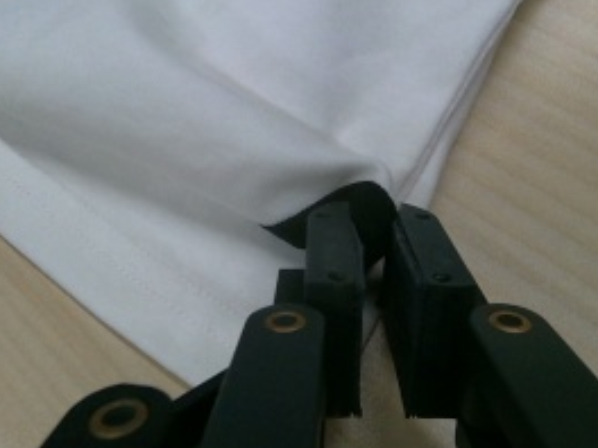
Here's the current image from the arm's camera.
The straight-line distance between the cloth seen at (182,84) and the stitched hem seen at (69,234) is 44 mm.
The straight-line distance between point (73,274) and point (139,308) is 16 mm.
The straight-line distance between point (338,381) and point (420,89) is 74 mm.
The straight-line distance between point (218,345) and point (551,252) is 80 mm.
